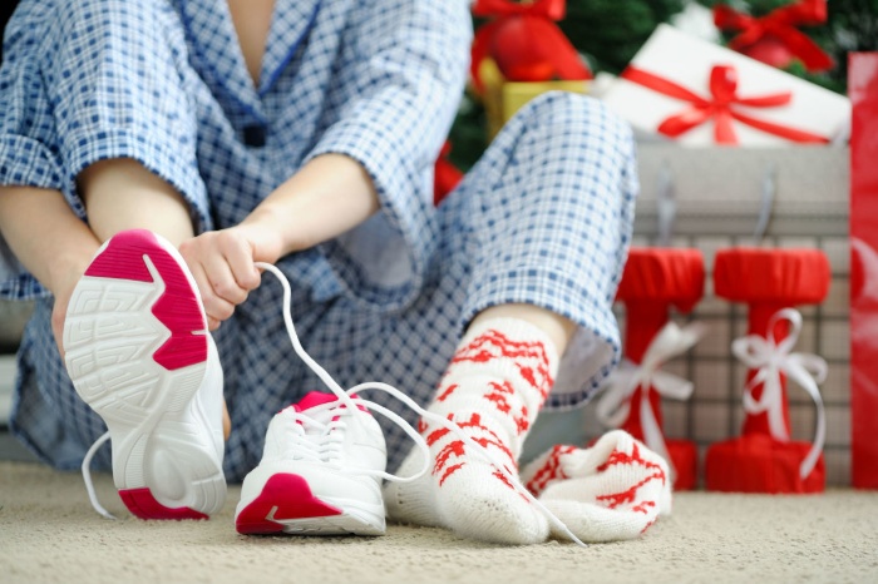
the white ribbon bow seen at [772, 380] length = 18 cm
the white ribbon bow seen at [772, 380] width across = 10 cm
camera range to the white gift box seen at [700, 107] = 212 cm
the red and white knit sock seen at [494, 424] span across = 9 cm
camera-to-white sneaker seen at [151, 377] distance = 140 cm
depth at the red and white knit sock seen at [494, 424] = 147 cm
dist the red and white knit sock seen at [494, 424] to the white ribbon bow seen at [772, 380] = 55 cm
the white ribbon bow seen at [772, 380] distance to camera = 191 cm
